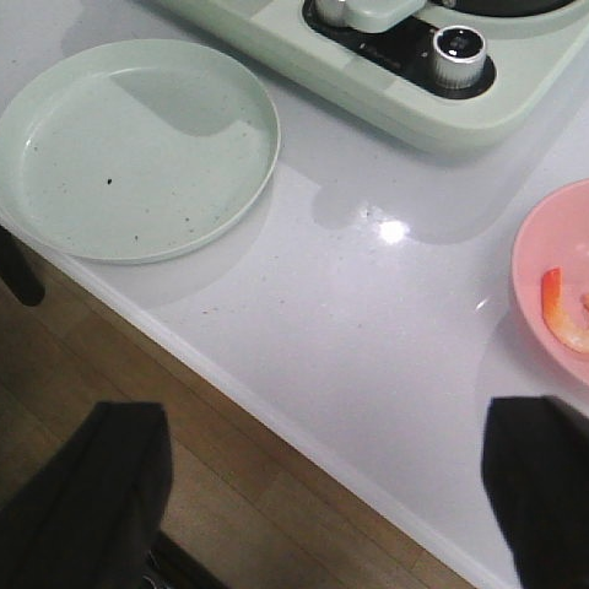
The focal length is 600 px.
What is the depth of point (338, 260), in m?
0.372
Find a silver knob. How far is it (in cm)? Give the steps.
Position in the image: (458, 46)
Opposite edges: (459, 26), (459, 88)
Size in the image = 88 − 26 = 62 px
Physical size ≈ 3.6 cm
Distance from the camera = focal length × physical size / size in the image = 600 × 3.6 / 62 = 34.8 cm
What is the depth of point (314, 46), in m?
0.378
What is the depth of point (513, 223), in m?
0.386
